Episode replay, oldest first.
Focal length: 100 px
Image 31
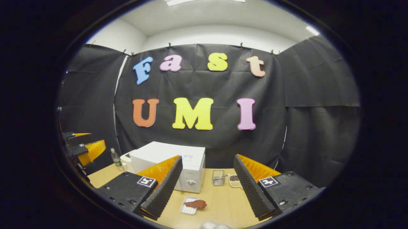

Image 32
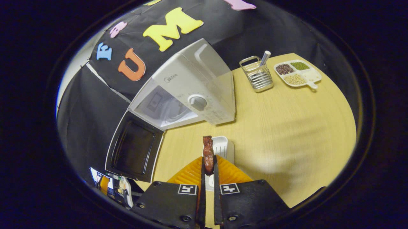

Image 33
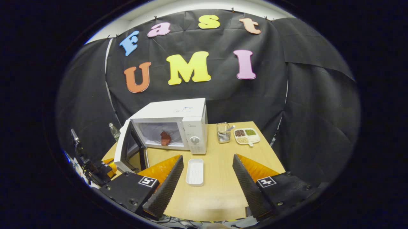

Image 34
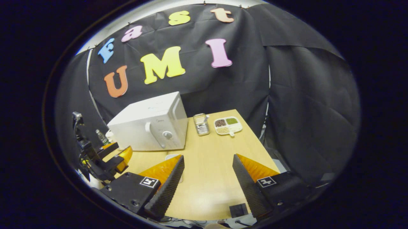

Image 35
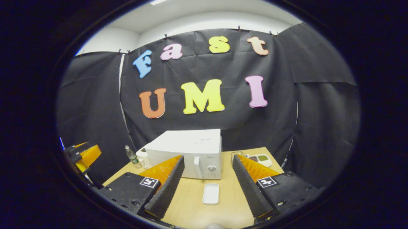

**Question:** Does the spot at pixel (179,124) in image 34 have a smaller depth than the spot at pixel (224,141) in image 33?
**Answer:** yes

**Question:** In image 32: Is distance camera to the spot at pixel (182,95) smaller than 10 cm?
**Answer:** no

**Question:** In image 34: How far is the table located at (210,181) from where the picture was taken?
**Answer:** 32.2 cm

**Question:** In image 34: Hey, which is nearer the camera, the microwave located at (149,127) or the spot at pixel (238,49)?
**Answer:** the microwave located at (149,127)

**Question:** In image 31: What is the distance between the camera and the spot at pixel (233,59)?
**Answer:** 84.0 cm

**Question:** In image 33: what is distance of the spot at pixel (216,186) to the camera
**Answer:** 33.2 cm

